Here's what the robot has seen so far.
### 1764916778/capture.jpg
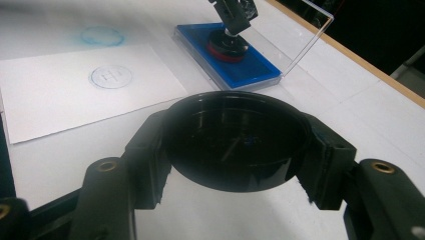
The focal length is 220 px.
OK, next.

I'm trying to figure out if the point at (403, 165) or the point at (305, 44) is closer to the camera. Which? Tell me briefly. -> Closer: the point at (403, 165)
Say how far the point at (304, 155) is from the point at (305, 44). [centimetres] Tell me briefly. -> Roughly 26.2 centimeters in a straight line.
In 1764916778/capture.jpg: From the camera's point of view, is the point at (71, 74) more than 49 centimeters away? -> No
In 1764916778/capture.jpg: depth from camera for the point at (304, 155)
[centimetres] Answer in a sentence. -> I'd say 8.3 centimeters.
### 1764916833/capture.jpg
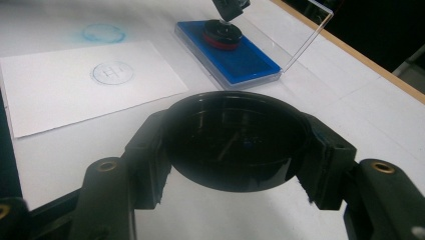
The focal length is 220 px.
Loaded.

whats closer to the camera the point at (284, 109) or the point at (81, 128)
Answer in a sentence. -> The point at (284, 109) sits closer.
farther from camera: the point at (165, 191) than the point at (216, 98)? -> Yes
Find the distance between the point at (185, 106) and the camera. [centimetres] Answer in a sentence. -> The camera is 11.6 centimeters from the point at (185, 106).
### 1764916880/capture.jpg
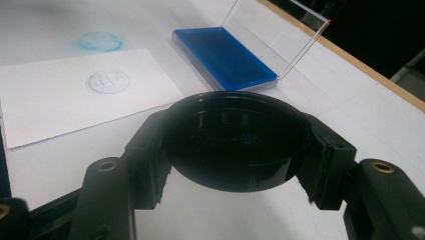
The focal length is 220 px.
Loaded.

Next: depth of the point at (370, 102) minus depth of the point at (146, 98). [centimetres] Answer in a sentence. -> Depth difference is 10.2 centimeters.
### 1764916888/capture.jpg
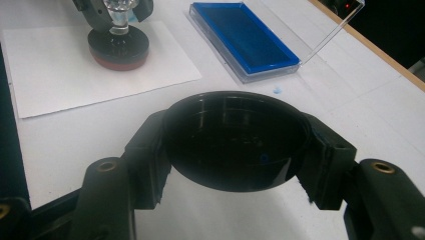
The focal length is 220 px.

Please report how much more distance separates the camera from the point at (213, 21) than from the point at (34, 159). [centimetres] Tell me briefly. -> Approximately 13.0 centimeters.
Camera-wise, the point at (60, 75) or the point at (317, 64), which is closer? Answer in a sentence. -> The point at (60, 75) is nearer the lens.
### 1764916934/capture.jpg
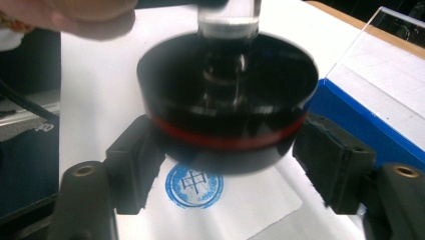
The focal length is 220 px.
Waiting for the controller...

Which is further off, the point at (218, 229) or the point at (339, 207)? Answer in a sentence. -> The point at (218, 229) sits farther back.
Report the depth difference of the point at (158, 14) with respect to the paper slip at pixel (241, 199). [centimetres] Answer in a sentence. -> That's about 24.0 centimeters.
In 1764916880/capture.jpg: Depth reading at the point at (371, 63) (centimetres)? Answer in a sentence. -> The point at (371, 63) sits about 153.0 centimeters away.
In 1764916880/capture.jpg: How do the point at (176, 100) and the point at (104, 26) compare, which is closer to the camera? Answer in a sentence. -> The point at (176, 100) is nearer.
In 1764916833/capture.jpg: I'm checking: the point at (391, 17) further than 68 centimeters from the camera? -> Yes
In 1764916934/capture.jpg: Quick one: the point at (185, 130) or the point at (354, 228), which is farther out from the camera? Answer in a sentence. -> My answer is the point at (354, 228).
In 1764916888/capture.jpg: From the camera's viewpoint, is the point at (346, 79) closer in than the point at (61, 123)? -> No
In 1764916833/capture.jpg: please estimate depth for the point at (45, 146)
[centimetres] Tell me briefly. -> 16.0 centimeters, roughly.
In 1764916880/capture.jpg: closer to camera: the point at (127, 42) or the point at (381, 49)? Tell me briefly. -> Going with the point at (127, 42).
